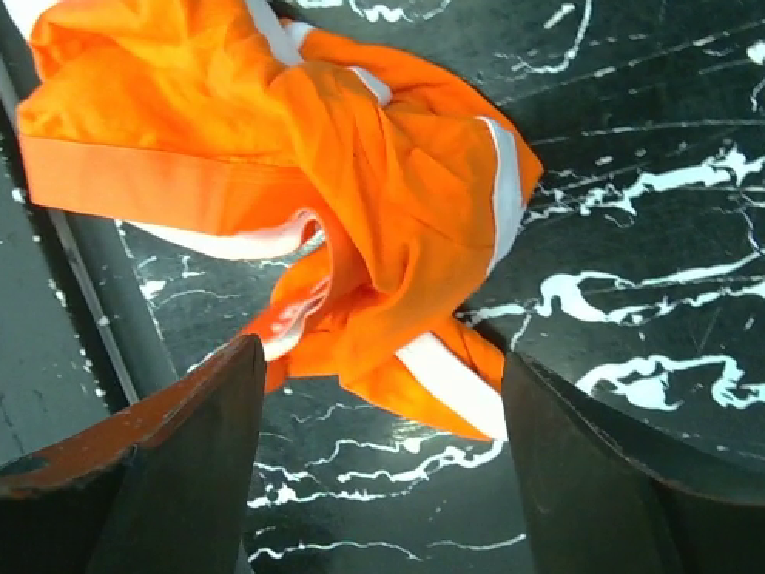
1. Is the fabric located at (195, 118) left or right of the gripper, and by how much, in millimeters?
left 71 millimeters
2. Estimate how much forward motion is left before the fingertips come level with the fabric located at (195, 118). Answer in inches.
4.7 inches
